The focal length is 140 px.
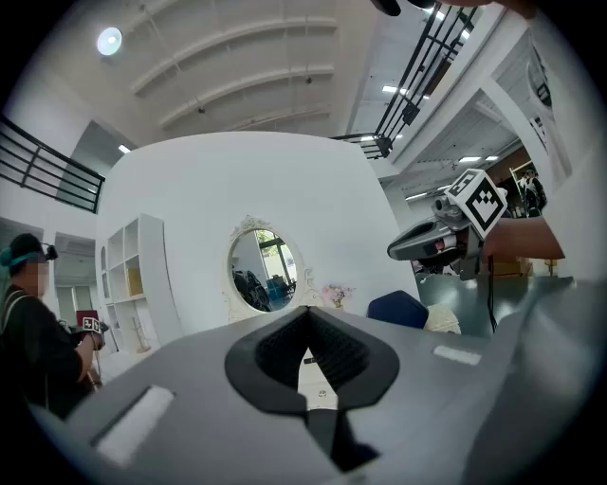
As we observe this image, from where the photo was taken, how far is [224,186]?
0.96m

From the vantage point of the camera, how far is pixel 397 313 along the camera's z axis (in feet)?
2.57

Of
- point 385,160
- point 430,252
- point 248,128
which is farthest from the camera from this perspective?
point 248,128

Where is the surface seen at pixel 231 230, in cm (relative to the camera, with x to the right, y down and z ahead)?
(-50.0, -7.5, 91.3)

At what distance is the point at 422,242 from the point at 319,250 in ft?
2.41

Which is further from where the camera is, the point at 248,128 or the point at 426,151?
the point at 248,128

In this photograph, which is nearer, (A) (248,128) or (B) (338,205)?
(B) (338,205)

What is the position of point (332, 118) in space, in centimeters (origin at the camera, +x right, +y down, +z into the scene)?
(78.5, -355.9, 335.9)

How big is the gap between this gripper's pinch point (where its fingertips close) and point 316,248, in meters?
0.80

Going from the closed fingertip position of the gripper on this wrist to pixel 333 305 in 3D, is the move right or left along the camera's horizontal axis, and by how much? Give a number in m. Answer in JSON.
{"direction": "right", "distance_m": 0.170}

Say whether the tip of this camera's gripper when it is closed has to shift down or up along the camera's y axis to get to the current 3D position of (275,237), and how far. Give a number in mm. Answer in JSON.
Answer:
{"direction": "up", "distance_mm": 82}

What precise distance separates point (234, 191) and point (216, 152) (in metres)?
0.50

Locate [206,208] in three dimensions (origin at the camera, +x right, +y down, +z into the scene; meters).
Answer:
(-0.743, -0.246, 0.939)

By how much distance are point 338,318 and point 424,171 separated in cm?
437.1

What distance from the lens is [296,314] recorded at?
0.09m

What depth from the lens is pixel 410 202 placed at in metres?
4.44

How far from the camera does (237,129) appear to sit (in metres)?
3.26

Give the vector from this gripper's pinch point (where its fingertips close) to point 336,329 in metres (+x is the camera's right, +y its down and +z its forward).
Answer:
(0.010, -0.003, -0.036)

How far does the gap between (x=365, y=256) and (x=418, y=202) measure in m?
5.46

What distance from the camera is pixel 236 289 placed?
893 mm

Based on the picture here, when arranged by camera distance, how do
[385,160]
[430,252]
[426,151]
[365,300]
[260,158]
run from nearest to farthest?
[430,252], [365,300], [260,158], [426,151], [385,160]

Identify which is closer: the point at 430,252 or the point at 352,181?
the point at 430,252

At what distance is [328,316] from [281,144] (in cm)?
126.2

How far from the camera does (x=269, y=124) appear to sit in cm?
332.8

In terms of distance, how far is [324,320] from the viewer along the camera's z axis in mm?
85

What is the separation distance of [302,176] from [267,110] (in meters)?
3.78

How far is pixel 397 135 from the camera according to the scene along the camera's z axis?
2711 millimetres
